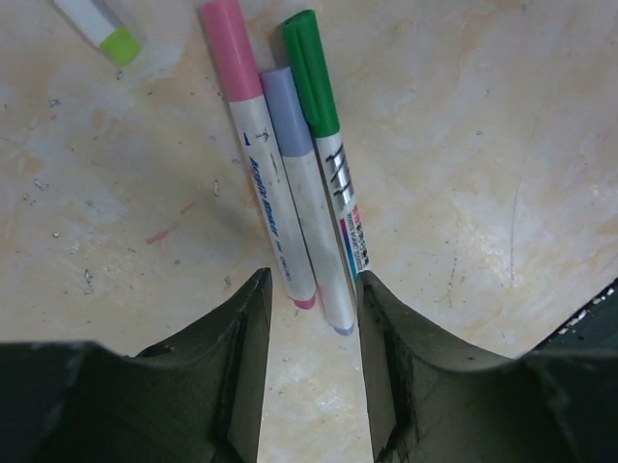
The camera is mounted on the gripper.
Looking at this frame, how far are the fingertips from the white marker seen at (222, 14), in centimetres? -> 9.7 cm
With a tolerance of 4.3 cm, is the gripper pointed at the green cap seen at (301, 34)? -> no
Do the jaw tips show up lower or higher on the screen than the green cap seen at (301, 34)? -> lower
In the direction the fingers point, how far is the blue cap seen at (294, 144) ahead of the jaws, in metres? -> 0.032 m
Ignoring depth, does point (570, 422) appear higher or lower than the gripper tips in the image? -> lower
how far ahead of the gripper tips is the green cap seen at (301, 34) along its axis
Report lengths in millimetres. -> 48 mm
